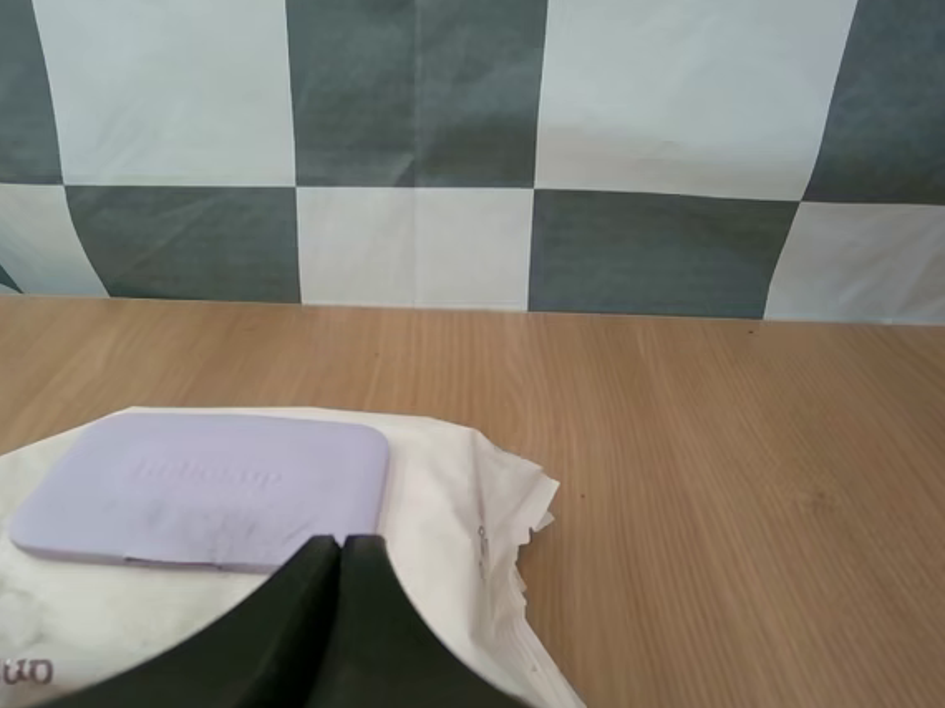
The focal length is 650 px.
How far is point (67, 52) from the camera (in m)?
0.396
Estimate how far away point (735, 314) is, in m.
0.423
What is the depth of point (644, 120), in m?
0.371
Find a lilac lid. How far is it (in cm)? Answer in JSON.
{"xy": [209, 489], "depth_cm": 19.7}
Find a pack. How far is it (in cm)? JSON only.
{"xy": [448, 529], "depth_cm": 19.5}
